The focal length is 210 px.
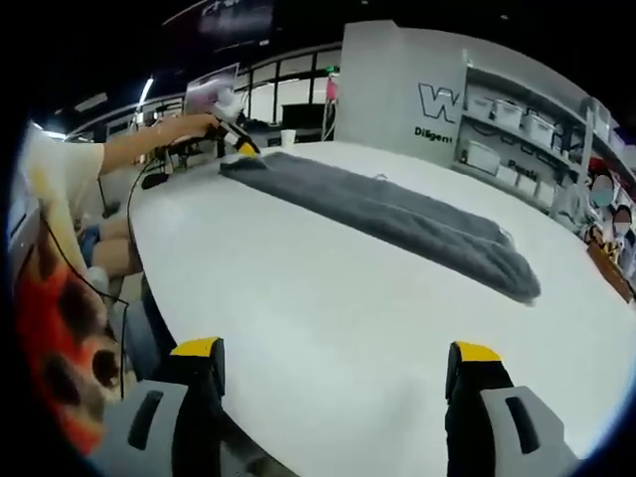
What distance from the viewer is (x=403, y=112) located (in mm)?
2187

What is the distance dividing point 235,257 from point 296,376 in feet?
0.493

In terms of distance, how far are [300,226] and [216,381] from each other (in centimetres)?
23.6

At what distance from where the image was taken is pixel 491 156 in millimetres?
1554

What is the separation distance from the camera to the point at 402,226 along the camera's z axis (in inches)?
11.29

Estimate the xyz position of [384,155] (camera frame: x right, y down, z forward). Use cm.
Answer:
(26.0, -44.4, 91.8)

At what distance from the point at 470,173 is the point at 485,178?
21.0 cm

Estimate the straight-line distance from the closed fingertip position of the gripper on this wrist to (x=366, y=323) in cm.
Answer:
4.2

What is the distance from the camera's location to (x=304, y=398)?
0.109 metres

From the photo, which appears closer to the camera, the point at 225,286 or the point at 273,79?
the point at 225,286

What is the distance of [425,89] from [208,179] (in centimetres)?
275.6

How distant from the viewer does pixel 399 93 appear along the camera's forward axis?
81.34 inches

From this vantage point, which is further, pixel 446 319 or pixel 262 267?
pixel 262 267

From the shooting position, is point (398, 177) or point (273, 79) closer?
point (398, 177)

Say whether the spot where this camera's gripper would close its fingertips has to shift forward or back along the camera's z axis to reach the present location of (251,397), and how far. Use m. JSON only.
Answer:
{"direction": "back", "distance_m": 0.023}

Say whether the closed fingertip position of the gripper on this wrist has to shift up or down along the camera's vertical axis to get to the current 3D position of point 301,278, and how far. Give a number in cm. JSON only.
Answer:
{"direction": "up", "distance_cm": 2.5}

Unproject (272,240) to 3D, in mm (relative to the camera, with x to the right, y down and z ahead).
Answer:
(-71, -9, 254)

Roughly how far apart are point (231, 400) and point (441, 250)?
27.2cm

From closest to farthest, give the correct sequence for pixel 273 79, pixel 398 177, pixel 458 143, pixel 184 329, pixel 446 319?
pixel 184 329 < pixel 446 319 < pixel 398 177 < pixel 458 143 < pixel 273 79

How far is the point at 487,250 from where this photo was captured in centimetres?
24.8

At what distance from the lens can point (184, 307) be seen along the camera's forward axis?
15.5 centimetres

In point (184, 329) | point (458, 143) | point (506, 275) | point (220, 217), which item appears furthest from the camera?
point (458, 143)

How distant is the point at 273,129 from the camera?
7.471 ft

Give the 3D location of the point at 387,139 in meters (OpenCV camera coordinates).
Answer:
(0.766, -1.454, 2.479)

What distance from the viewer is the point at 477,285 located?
0.208m

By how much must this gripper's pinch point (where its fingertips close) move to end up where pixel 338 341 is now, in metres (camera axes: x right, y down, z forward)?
(-0.005, 0.016, 0.022)

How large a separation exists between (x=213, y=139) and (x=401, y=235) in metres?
0.509
